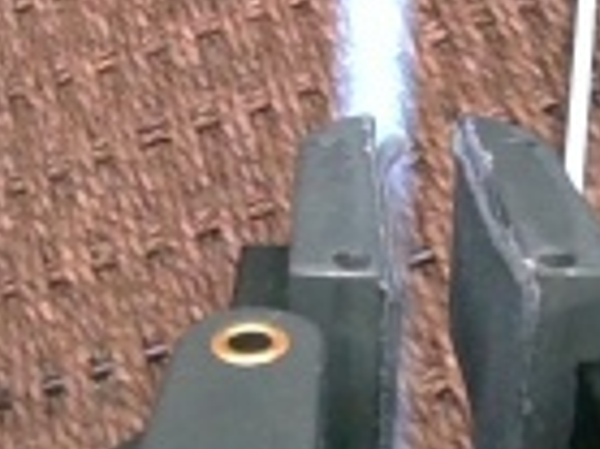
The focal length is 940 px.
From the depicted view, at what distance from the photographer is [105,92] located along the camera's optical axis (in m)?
0.228

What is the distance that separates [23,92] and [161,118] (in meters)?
0.037

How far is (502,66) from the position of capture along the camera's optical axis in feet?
0.718

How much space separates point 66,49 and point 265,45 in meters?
0.051

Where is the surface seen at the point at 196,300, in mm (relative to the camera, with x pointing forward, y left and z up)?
(208, 23, -16)

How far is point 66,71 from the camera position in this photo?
23.1 centimetres

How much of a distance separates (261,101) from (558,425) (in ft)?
0.503

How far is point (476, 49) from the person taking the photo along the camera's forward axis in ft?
0.724

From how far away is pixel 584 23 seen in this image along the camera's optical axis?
0.219 metres

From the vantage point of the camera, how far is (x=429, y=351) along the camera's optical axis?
19.9 cm

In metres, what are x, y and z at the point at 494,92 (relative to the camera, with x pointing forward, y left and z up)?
(0.217, -0.046, 0.031)

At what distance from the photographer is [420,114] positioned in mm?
217

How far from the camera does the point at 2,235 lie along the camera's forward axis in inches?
8.62

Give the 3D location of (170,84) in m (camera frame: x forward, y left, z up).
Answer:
(0.226, 0.031, 0.034)

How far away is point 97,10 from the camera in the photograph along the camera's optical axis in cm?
23.6
